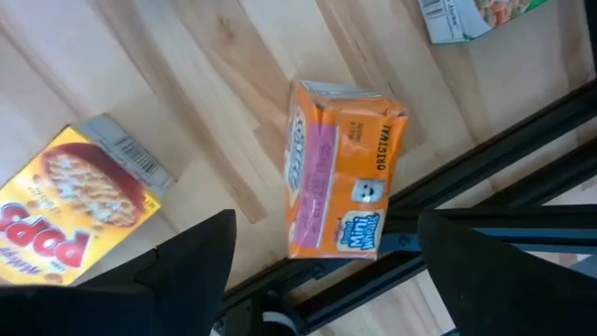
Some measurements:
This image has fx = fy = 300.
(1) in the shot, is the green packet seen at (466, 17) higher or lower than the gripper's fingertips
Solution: higher
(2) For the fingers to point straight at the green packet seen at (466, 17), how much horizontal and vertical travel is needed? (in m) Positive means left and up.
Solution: -0.092, +0.082
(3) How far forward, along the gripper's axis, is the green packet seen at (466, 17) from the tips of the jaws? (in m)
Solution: 0.110
